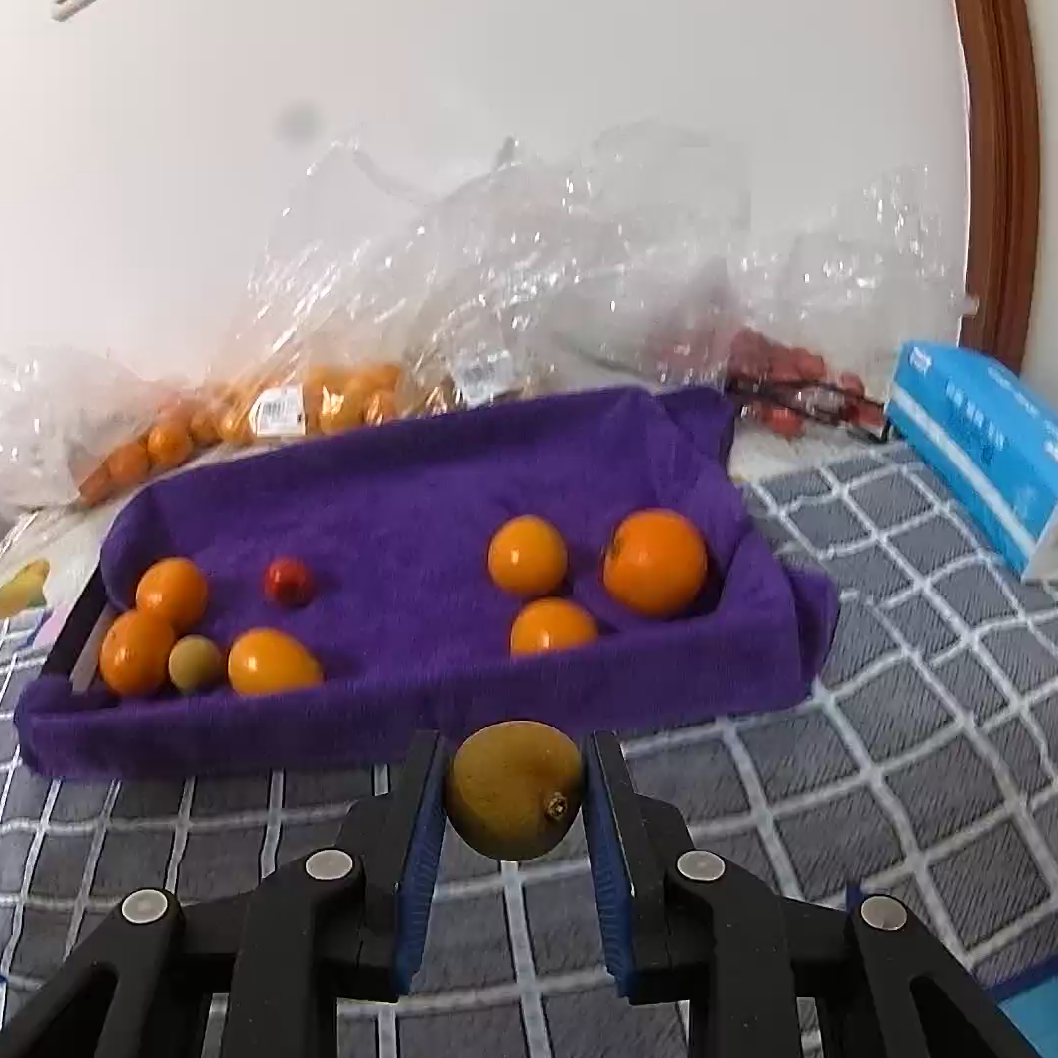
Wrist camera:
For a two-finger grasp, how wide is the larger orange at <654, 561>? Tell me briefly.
The estimated width of the larger orange at <654, 561> is 4.0 cm.

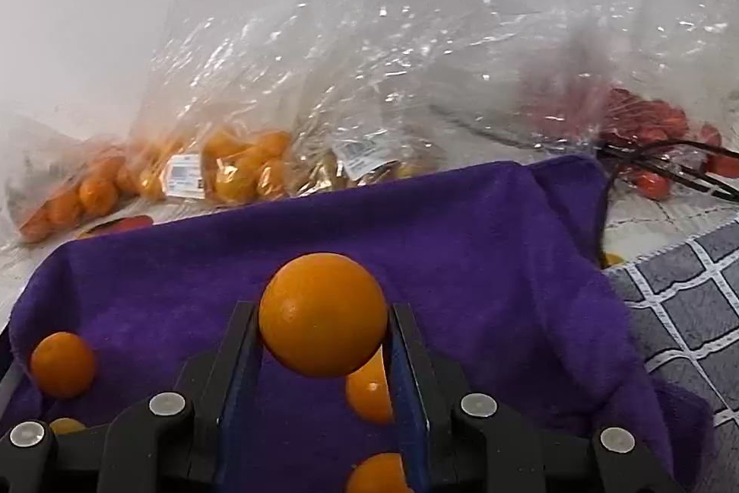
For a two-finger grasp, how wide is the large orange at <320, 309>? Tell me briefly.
The estimated width of the large orange at <320, 309> is 3.0 cm.

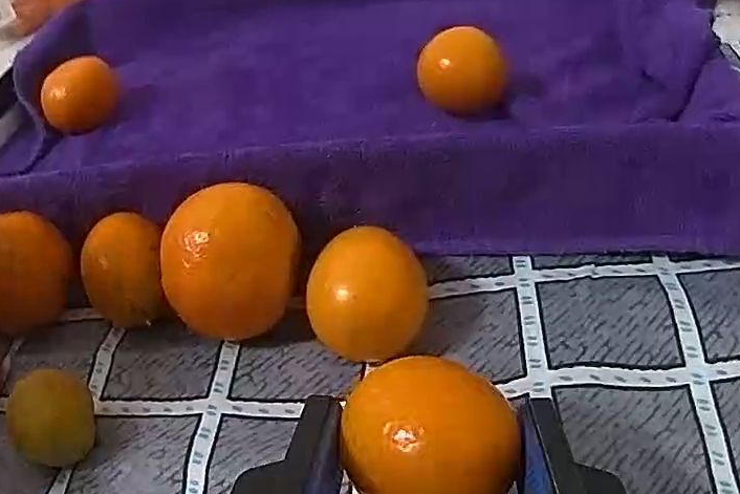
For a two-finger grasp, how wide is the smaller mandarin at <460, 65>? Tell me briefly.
The estimated width of the smaller mandarin at <460, 65> is 3.4 cm.

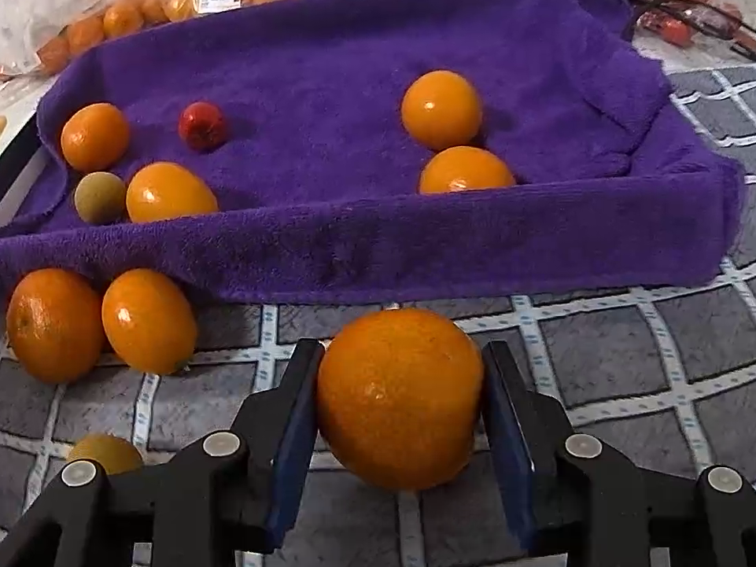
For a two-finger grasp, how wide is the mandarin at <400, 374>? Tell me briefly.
The estimated width of the mandarin at <400, 374> is 3.5 cm.

